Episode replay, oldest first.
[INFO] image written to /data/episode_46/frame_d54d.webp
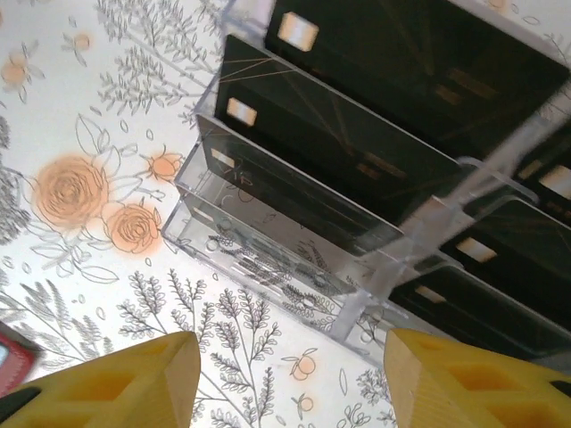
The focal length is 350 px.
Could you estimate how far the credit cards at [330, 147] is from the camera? It's about 124 millimeters away.
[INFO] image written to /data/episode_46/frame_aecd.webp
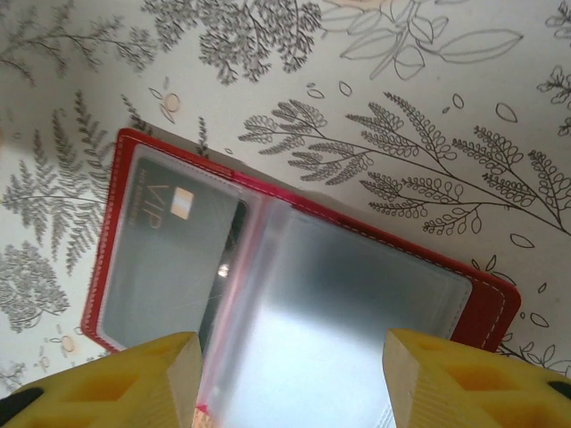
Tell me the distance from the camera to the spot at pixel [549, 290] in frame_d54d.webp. I'd say 124 millimeters.
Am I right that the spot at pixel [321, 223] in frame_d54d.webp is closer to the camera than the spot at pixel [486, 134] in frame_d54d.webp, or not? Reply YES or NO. NO.
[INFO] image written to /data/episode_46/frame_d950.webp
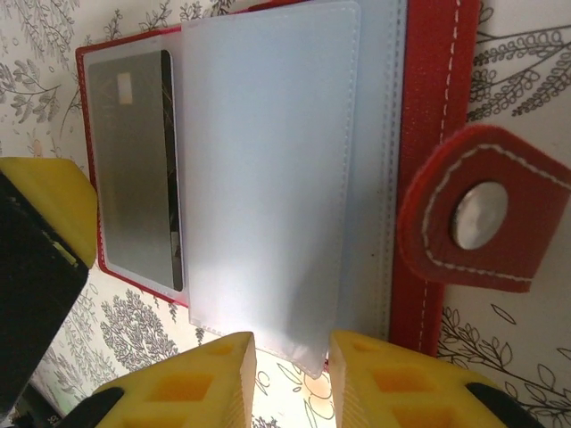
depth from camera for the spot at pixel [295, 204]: Depth: 96 millimeters.
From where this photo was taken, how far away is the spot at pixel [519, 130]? The depth is 69 millimeters.
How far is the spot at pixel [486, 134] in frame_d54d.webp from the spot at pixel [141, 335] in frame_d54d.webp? Close to 185 millimeters.
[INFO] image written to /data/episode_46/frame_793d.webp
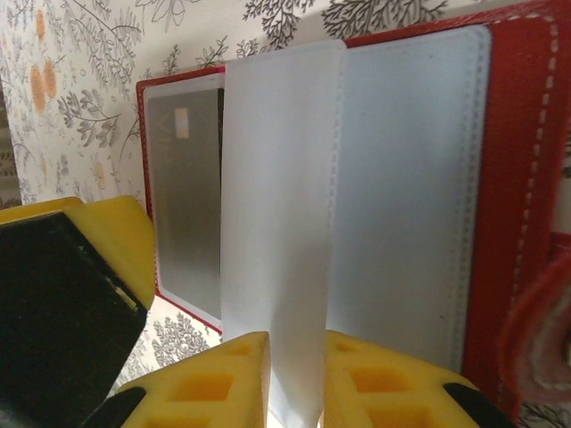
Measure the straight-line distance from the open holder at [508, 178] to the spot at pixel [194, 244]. 114 millimeters or so.
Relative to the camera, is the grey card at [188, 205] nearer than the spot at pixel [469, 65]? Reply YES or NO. NO.
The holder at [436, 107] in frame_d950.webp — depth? That's 72 millimeters.
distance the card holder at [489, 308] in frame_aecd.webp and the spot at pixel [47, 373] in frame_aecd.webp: That's roughly 230 millimeters.
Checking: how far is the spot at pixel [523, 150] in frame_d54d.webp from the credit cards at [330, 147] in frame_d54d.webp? Roughly 61 millimeters in a straight line.
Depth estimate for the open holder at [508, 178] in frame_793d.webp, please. About 66 millimeters.
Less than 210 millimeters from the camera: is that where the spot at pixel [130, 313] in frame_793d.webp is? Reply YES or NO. YES.
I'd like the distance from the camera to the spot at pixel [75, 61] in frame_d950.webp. Estimated at 165 millimeters.
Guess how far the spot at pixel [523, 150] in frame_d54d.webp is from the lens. 107 millimeters, roughly.
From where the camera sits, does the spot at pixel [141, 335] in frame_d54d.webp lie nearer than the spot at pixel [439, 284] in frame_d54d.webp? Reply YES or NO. NO.
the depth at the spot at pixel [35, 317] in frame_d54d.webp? Maybe 185 millimeters.
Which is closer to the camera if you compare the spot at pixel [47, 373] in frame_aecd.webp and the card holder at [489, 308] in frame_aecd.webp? The card holder at [489, 308] in frame_aecd.webp is in front.
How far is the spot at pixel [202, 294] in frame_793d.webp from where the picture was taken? Approximately 147 millimeters.
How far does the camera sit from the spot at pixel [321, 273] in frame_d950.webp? Somewhere near 96 millimeters.
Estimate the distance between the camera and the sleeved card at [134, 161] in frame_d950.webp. The depth is 136 millimeters.
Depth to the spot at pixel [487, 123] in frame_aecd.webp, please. That's 100 millimeters.
